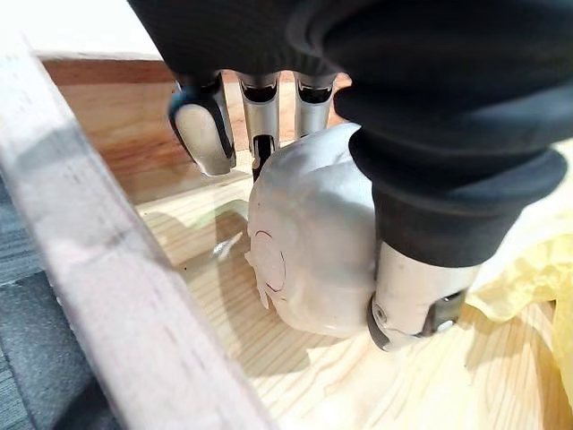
distance from camera to the spot at pixel (141, 251)	7.6 centimetres
the spot at pixel (456, 229) range from camera	6.4 centimetres
less depth (the spot at pixel (172, 104) vs the spot at pixel (90, 260))	The spot at pixel (90, 260)
depth reading for the spot at pixel (207, 83)	9.7 centimetres
the spot at pixel (64, 416) z-depth	8.3 centimetres
the spot at pixel (92, 167) z-depth	8.9 centimetres
